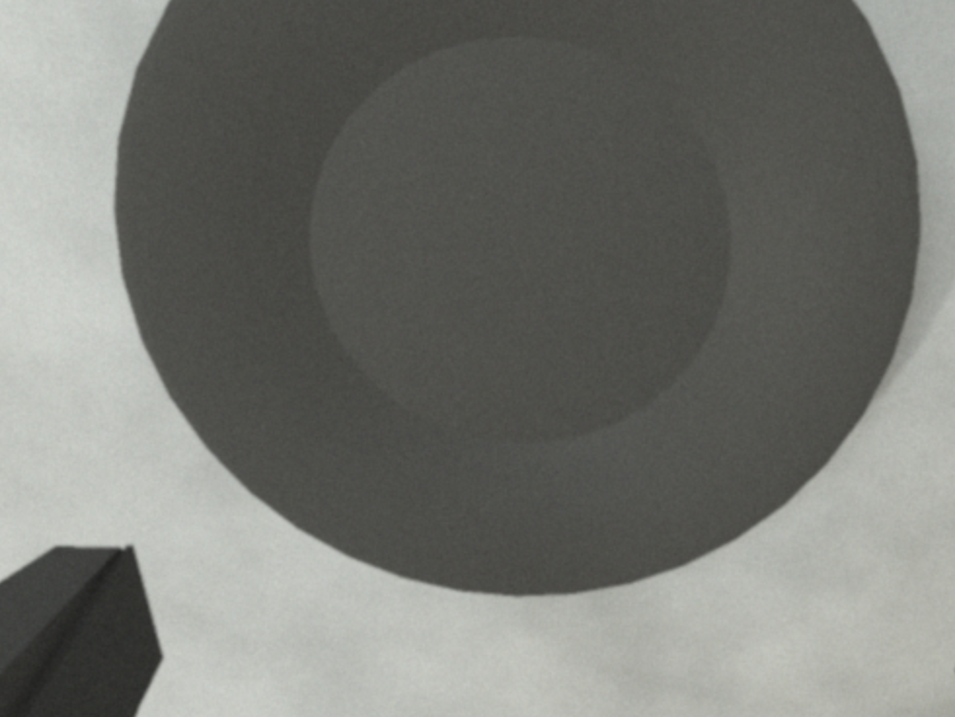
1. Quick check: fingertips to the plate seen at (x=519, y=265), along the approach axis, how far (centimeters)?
12.8 cm
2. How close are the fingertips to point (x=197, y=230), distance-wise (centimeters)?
14.0 cm
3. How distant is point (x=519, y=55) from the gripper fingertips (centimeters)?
13.3 cm
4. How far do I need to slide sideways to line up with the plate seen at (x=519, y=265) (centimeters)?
1.0 cm left
